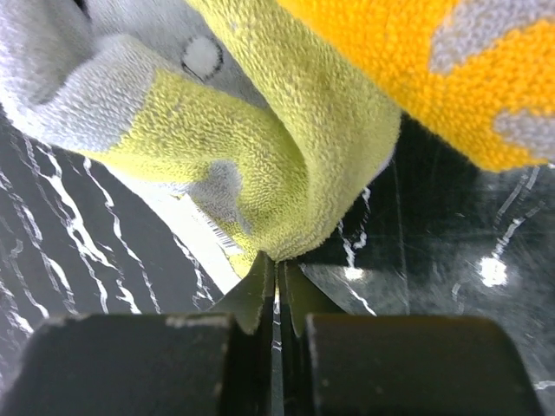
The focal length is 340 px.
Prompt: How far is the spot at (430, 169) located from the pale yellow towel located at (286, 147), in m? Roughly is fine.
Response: 0.05 m

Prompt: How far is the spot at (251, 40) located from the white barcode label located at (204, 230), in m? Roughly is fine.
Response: 0.08 m

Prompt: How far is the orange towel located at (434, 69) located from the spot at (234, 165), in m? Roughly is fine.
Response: 0.07 m

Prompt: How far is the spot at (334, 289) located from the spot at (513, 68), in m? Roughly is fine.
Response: 0.11 m

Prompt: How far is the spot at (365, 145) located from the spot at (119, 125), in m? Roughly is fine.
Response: 0.07 m

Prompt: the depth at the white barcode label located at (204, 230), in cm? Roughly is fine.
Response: 14 cm

